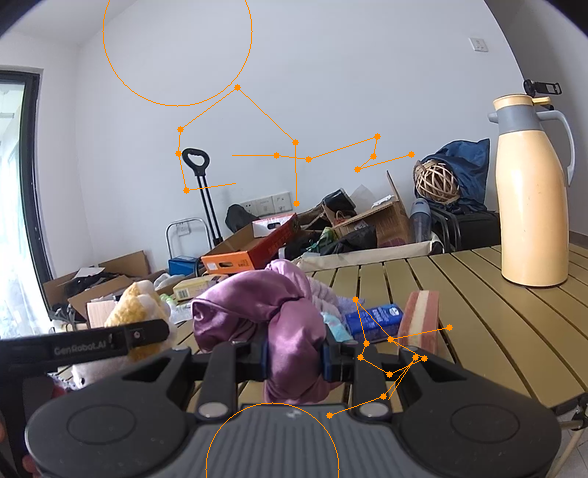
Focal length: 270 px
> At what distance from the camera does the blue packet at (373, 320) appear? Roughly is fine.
330 millimeters
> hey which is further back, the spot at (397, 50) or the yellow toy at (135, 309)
The spot at (397, 50)
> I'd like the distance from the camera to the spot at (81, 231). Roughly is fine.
1548 millimeters
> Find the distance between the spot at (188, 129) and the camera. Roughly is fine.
1286 millimeters
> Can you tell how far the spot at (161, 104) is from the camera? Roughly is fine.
1274 millimeters
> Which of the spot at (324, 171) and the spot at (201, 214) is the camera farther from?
The spot at (201, 214)
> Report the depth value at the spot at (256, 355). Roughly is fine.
97 millimeters
